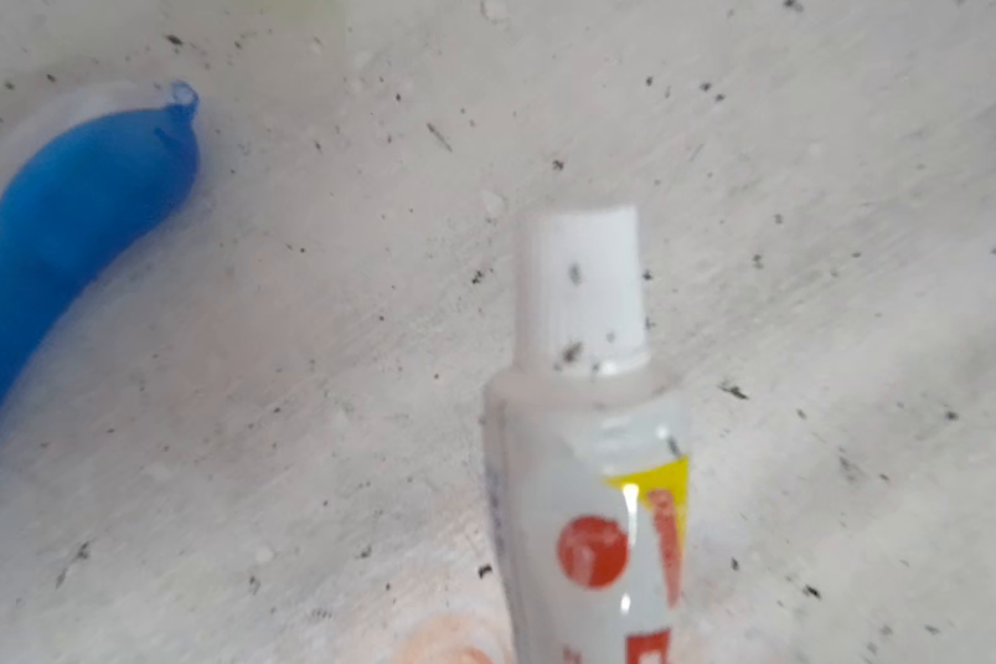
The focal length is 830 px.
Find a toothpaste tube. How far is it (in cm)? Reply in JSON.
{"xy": [619, 474], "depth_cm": 6.7}
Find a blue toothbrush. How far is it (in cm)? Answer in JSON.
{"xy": [89, 169], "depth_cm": 15.1}
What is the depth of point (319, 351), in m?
0.172
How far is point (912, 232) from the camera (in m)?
0.189
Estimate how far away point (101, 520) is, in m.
0.167
